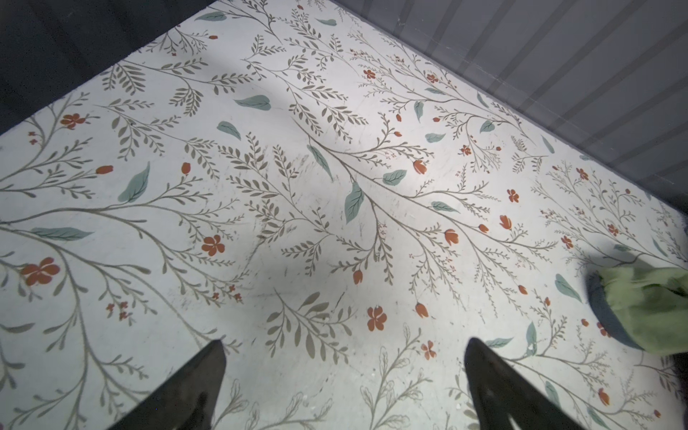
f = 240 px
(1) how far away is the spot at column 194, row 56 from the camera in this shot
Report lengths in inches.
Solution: 9.1 in.
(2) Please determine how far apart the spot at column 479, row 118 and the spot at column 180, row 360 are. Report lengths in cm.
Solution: 37.9 cm.
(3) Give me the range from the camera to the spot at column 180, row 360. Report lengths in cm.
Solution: 14.1 cm.
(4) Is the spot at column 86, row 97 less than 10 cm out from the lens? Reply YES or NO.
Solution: NO.
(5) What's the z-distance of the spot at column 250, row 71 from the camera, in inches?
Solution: 9.6 in.
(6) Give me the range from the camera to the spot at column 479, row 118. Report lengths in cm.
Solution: 31.5 cm.
